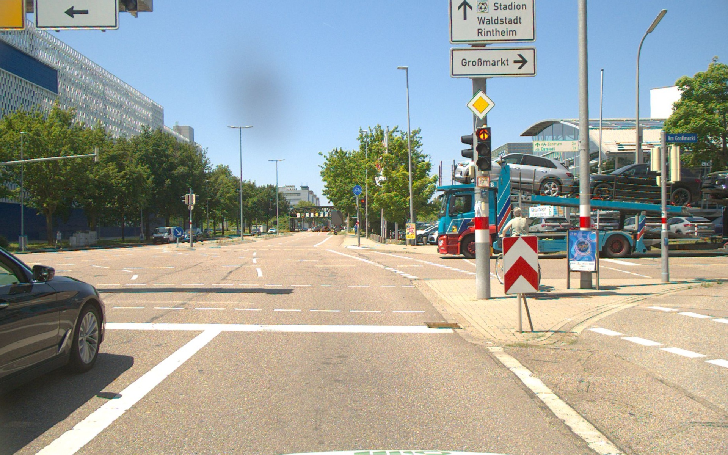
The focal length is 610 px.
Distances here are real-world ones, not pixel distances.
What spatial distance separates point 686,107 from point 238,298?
22.3 metres

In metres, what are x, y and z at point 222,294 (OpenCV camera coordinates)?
(-3.11, 1.41, 12.89)

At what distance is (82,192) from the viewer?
7205cm

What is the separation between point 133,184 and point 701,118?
61.6m

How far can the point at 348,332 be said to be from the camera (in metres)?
8.65

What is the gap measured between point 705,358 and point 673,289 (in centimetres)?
705

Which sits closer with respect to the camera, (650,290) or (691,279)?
(650,290)

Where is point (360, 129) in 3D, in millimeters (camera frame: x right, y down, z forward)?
(-1064, -10621, 72259)

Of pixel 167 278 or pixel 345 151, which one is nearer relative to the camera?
pixel 167 278

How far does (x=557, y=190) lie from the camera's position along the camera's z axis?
24.3 meters

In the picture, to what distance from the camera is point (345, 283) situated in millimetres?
15103

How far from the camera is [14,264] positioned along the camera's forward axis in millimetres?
5011

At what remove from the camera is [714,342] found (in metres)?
7.85

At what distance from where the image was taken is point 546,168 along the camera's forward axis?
24361 millimetres

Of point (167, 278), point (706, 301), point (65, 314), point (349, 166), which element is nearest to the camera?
point (65, 314)

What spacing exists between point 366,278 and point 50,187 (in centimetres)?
5168

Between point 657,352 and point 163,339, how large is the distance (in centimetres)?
616

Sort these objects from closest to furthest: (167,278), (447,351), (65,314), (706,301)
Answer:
(65,314) < (447,351) < (706,301) < (167,278)

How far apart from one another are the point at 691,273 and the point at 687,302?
6516mm

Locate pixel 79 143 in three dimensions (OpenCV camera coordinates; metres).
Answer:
(-28.41, -7.52, 59.88)

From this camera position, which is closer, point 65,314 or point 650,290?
point 65,314

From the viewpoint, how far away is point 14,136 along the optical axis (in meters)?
56.6

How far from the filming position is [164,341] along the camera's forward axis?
307 inches
